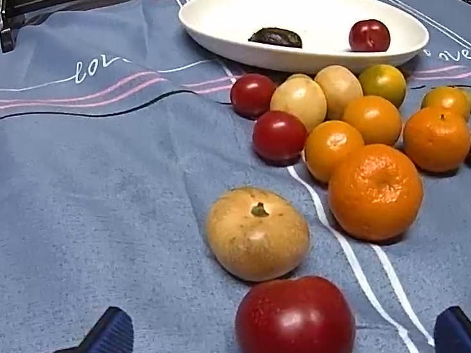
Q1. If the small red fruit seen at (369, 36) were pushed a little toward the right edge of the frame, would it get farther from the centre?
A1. yes

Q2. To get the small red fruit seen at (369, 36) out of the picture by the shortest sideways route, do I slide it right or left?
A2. right

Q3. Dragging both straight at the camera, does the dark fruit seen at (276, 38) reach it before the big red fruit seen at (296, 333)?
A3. no

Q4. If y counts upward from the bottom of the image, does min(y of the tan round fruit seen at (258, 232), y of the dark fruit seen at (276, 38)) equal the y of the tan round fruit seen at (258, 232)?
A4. yes

